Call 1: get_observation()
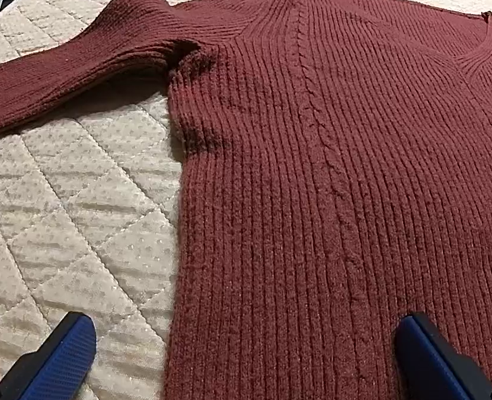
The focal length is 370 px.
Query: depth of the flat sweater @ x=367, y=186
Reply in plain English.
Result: I'd say 13.9 centimetres.
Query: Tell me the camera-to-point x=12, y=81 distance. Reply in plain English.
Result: 19.1 centimetres or so.
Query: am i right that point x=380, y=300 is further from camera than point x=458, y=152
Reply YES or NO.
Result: NO
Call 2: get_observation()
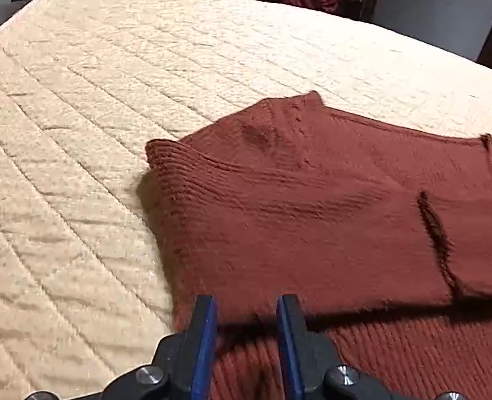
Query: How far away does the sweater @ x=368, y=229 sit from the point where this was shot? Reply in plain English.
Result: 18.1 centimetres, roughly.
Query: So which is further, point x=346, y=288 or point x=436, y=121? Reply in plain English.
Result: Point x=436, y=121 is farther.
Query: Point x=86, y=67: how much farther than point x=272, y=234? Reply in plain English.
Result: Point x=86, y=67 is 11.0 centimetres farther back.
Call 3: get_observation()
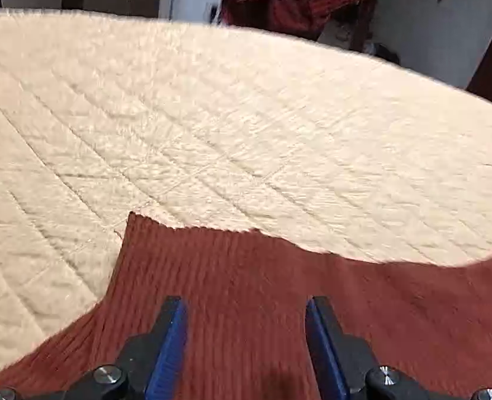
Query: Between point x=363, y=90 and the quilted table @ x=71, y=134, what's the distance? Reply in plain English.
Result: It comes to 28.0 centimetres.
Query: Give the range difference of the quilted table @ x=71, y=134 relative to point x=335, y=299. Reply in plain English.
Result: The gap is 5.6 centimetres.
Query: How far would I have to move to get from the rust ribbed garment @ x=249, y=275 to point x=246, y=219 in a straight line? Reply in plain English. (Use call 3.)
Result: About 4.8 centimetres apart.
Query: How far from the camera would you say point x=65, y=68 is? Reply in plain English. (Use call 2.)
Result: Its depth is about 27.2 centimetres.
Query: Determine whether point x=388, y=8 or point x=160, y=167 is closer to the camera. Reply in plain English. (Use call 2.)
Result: Point x=160, y=167 is the nearer one.
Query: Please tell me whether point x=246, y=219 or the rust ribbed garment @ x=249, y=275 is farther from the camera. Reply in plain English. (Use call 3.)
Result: That's point x=246, y=219.
